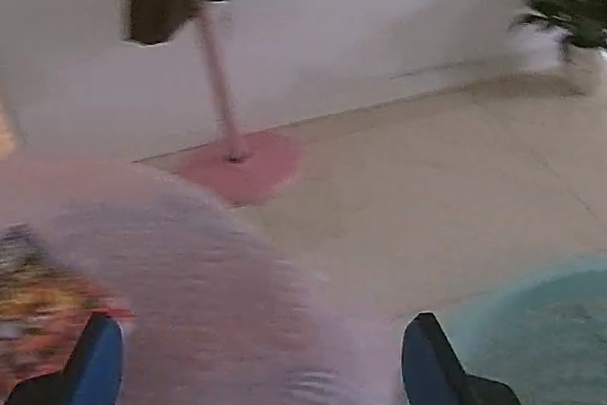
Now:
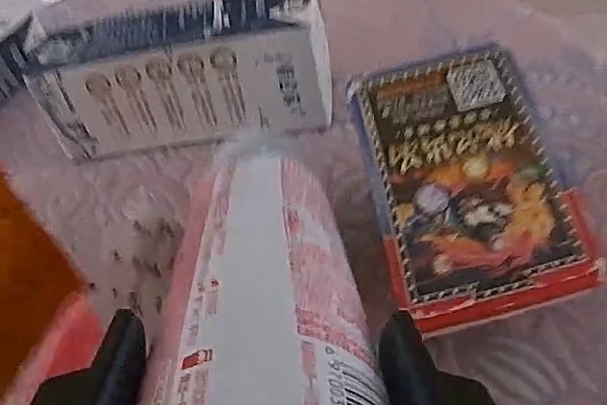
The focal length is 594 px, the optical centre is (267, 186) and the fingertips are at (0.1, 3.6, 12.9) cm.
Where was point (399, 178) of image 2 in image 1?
out of view
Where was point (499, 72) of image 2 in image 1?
[29, 242]
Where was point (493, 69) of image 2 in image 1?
[25, 241]
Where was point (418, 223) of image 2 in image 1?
[3, 347]
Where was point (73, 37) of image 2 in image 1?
out of view
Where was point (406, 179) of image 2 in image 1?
out of view
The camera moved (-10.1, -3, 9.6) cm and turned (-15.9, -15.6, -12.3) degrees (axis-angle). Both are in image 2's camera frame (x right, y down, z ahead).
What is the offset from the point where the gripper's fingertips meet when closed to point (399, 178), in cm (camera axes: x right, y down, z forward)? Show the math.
Match in image 1: out of view, so can't triangulate
Depth by eye ~ 17.3 cm
Right of the camera = (x - centre x) * depth / focal length = (399 - 267) * 17.3 / 594 = 3.8 cm
Down from the camera = (y - centre y) * depth / focal length = (178 - 186) * 17.3 / 594 = -0.2 cm
Offset = (right, down, depth) - fingertips = (3.8, -0.2, 17.3) - (0.1, 3.6, 12.9) = (3.7, -3.8, 4.4) cm
Would the fingertips close on that exact spot? no
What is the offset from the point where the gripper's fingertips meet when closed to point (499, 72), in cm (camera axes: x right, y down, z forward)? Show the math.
Match in image 1: (29, 242)
Lens distortion: too large to triangulate
Depth by eye ~ 18.4 cm
Right of the camera ~ 7.7 cm
Down from the camera ~ -3.8 cm
Offset = (right, down, depth) - fingertips = (7.7, -3.8, 18.4) - (0.1, 3.6, 12.9) = (7.6, -7.4, 5.5) cm
Would the fingertips close on that exact spot? no
